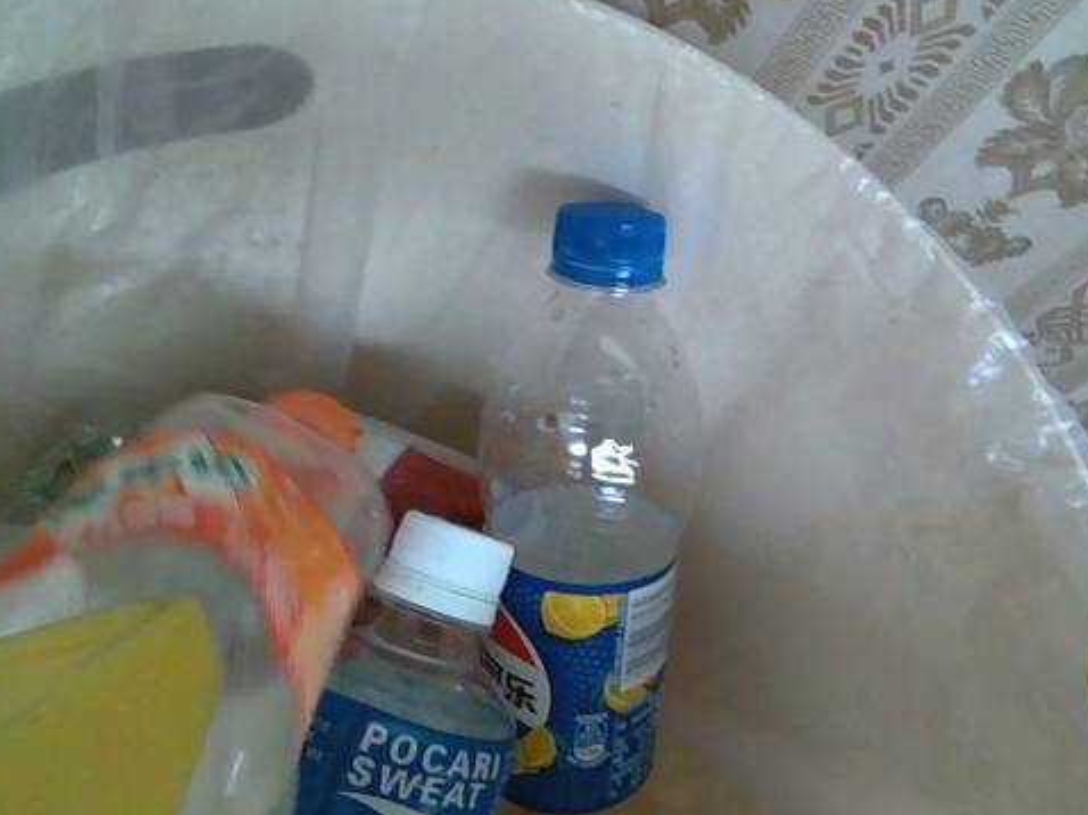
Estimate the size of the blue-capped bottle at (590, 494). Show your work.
Physical size ≈ 17.3 cm
Endpoints: (590, 203), (590, 811)
Size in pixels = 811 − 203 = 608 px
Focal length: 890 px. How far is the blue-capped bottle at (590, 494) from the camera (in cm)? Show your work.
Distance = focal length × physical size / size in pixels = 890 × 17.3 / 608 = 25.3 cm
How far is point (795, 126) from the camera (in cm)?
21.5
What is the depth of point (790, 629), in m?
0.26
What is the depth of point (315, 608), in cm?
17.0
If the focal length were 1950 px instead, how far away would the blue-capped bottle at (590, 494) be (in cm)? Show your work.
Distance = focal length × physical size / size in pixels = 1950 × 17.3 / 608 = 55.5 cm
